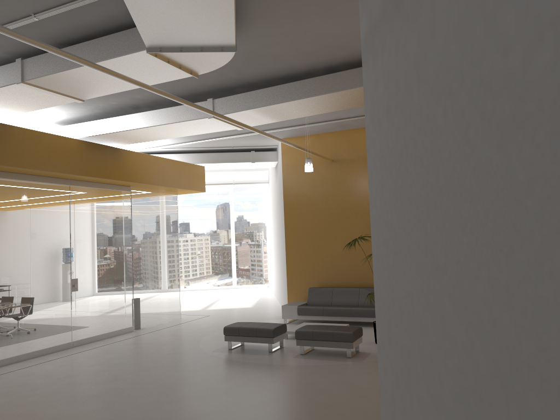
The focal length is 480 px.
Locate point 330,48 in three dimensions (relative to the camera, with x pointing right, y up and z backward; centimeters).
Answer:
(69, 221, -664)

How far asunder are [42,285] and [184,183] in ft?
14.2

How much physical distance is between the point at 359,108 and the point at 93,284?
6.51 metres

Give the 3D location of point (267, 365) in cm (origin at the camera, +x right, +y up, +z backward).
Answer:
(-20, -239, -744)

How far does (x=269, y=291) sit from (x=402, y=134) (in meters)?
15.6

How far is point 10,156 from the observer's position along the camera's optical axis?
7930mm

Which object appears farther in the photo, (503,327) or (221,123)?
(221,123)

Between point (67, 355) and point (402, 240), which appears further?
point (67, 355)

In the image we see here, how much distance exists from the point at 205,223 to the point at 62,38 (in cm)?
1442

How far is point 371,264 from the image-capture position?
11.3 meters

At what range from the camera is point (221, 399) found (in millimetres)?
5916

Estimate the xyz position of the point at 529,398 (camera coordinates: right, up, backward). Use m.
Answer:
(1.01, -0.77, -1.97)

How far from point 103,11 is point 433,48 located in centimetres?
403

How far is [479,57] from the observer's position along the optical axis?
2.26 metres

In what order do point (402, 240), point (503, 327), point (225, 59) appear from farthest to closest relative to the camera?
point (225, 59) > point (402, 240) > point (503, 327)

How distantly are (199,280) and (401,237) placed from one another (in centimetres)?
1725

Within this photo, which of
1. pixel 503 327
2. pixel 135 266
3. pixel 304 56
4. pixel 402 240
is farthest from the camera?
pixel 135 266

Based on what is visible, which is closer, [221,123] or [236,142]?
[221,123]

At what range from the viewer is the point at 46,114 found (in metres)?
9.26

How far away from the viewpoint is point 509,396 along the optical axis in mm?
2106

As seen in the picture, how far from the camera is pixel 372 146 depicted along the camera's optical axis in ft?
13.4

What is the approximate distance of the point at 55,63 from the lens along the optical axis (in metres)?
6.07

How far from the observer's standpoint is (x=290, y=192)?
1226 cm
